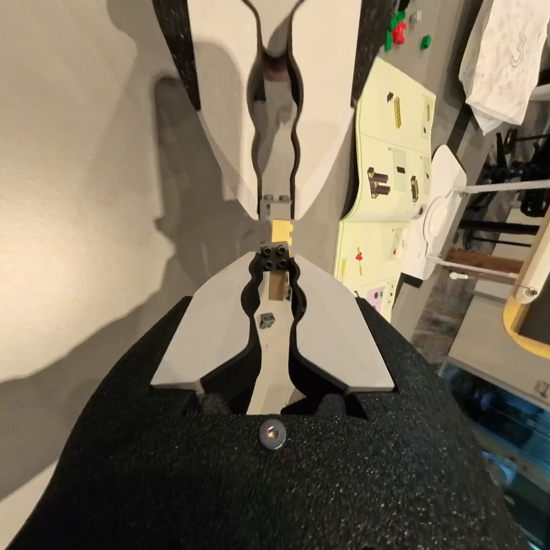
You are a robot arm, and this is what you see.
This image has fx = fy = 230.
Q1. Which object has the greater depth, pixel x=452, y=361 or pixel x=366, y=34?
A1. Pixel x=452, y=361.

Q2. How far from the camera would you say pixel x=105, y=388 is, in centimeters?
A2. About 6.2 centimeters.

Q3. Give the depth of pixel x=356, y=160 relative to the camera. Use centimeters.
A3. About 29.4 centimeters.

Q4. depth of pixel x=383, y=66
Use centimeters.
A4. About 27.4 centimeters.

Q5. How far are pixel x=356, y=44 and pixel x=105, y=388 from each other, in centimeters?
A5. About 15.0 centimeters.

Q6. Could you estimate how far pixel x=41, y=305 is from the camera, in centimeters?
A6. About 16.2 centimeters.

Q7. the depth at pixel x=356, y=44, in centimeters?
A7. About 9.4 centimeters.

